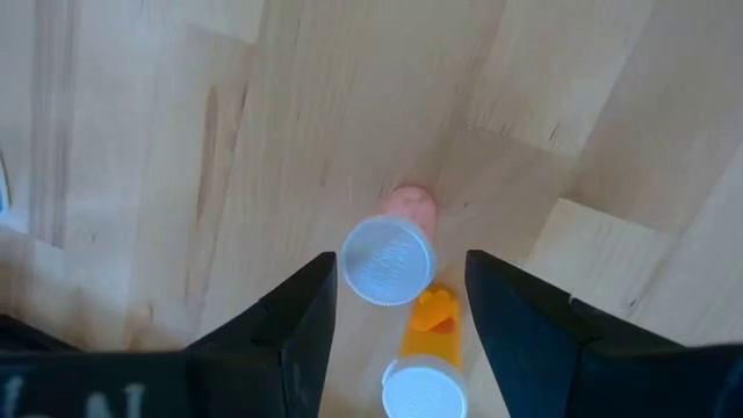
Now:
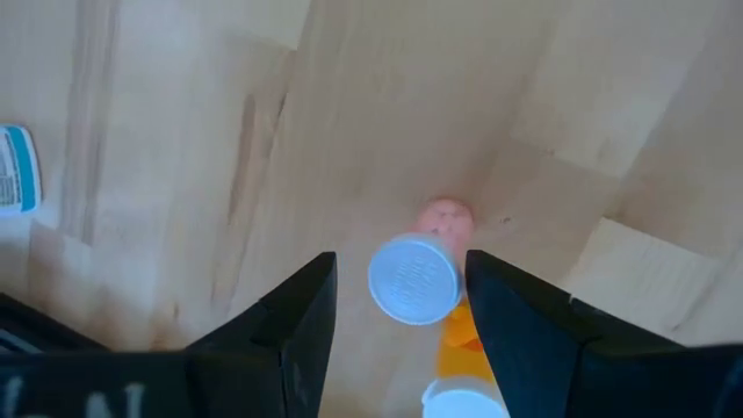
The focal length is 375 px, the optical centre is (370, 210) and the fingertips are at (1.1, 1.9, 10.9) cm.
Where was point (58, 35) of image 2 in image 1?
[16, 34]
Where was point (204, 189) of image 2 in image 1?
[172, 187]
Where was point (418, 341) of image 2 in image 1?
[388, 322]
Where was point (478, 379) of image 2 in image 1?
[441, 359]
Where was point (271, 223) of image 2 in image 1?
[240, 217]
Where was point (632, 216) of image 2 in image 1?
[588, 196]
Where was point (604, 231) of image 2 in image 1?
[561, 211]
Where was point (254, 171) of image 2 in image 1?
[220, 165]
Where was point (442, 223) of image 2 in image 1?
[407, 210]
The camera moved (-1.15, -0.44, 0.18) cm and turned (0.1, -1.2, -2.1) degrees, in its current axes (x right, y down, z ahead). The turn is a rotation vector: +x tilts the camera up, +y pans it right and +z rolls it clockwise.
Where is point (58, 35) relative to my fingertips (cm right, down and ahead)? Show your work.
Match in image 1: (16, 34)
Lens distortion: small
With the camera's turn undone = (16, 34) rotated by (-0.1, 1.2, 2.1) degrees = (37, 26)
Shift in x = 37 − 58 = -21 px
Pixels from centre = 37 − 370 = -333 px
Depth = (focal length × move right − pixels from centre × move ahead) / shift = (375 × (-1.15) − (-333) × 0.18) / (-21) = (-431.25 − (-59.94)) / (-21) = -371.31 / (-21) = 17.7 cm
Right of the camera ≈ -15.0 cm
Down from the camera ≈ -8.4 cm
Offset = (right, down, depth) − fingertips = (-15.0, -8.4, 17.7) − (1.1, 1.9, 10.9) = (-16.1, -10.3, 6.8) cm
Between the fingers? no
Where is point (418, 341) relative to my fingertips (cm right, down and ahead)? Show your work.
Match in image 1: (388, 322)
Lens distortion: small
With the camera's turn undone = (388, 322) rotated by (-0.1, 1.2, 2.1) degrees = (392, 324)
Shift in x = 392 − 418 = -26 px
Pixels from centre = 392 − 370 = 22 px
Depth = (focal length × move right − pixels from centre × move ahead) / shift = (375 × (-1.15) − 22 × 0.18) / (-26) = (-431.25 − 3.96) / (-26) = -435.21 / (-26) = 16.7 cm
Right of the camera = (x − centre x) × depth / focal length = (418 − 370) × 16.7 / 375 = 2.1 cm
Down from the camera = (y − centre y) × depth / focal length = (341 − 210) × 16.7 / 375 = 5.8 cm
Offset = (right, down, depth) − fingertips = (2.1, 5.8, 16.7) − (1.1, 1.9, 10.9) = (1.0, 3.9, 5.8) cm
Between the fingers? no
